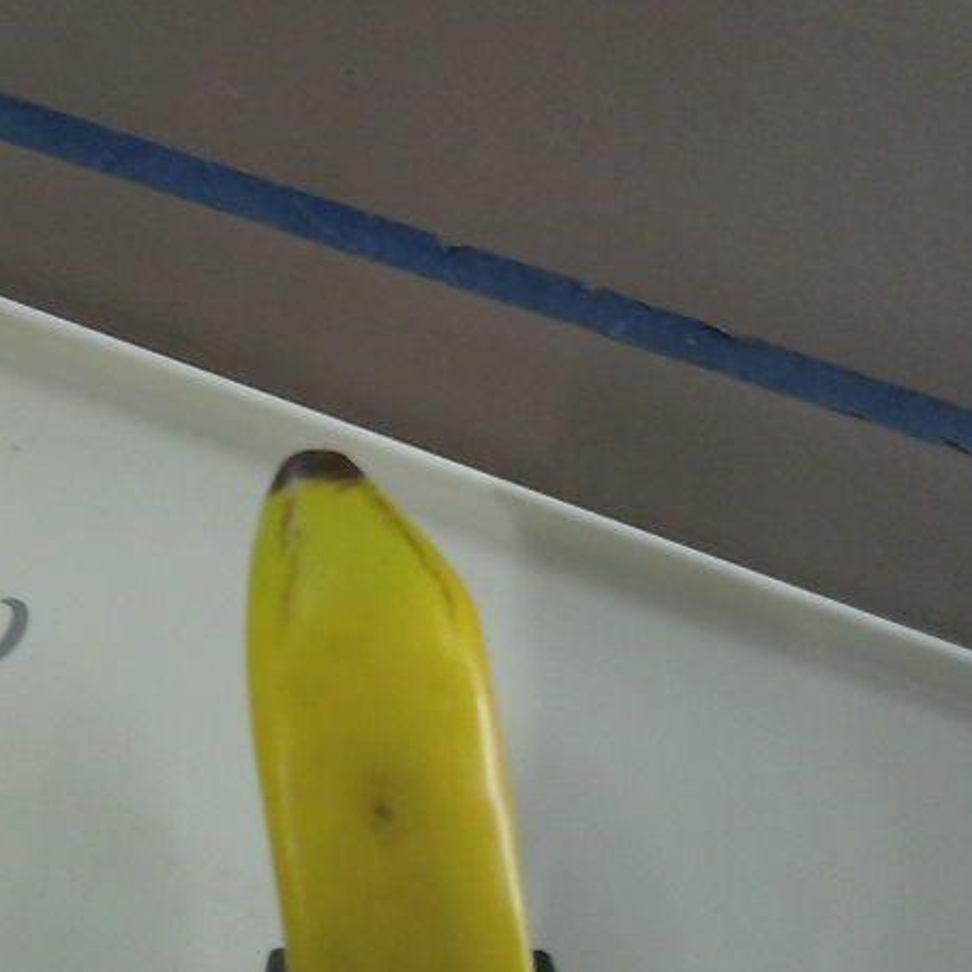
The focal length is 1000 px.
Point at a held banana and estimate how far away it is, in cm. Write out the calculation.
Location: (382, 748)
Edge pixels: (256, 740), (493, 707)
Size in pixels = sqrt((493 - 256)**2 + (740 - 707)**2) = 239 px
Actual size ~ 3.4 cm
Distance from the camera = focal length * actual size / size in pixels = 1000 * 3.4 / 239 = 14.2 cm
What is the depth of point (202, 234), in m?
0.21
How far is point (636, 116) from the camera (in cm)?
22.2
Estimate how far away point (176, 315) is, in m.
0.21
